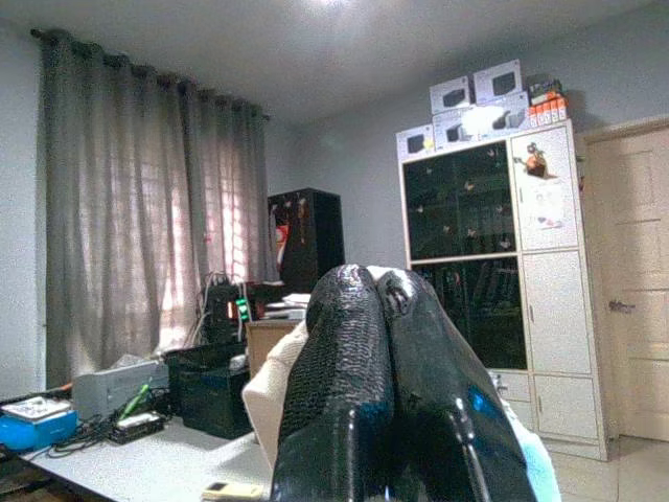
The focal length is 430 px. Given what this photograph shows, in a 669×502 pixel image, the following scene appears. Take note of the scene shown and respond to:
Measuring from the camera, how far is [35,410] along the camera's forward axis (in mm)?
1220

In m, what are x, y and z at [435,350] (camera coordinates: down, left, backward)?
(0.015, -0.015, -0.067)

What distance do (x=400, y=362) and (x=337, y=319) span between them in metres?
0.013

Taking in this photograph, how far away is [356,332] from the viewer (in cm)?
7.0

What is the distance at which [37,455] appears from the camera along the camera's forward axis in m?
1.132

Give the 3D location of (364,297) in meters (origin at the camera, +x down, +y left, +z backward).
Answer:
(0.008, -0.005, -0.079)

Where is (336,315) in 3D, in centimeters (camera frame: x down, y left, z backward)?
(1.1, 0.0, -7.5)

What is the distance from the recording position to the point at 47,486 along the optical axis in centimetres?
103.6

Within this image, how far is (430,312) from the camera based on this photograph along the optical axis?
7.5cm

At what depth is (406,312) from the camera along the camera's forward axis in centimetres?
7.6

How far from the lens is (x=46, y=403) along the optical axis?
4.197ft

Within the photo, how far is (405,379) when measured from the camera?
6.4 centimetres

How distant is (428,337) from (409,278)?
0.62 inches

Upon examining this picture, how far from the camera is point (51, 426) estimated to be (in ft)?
3.848
